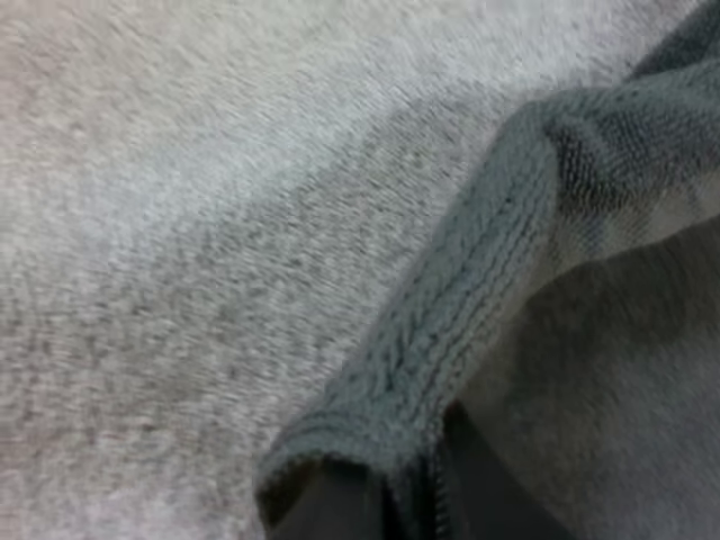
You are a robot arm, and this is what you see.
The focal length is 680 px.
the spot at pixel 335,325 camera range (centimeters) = 21.6
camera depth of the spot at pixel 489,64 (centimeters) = 23.9
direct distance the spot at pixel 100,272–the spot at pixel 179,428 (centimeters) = 4.9
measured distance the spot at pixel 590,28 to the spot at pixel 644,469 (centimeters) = 15.8
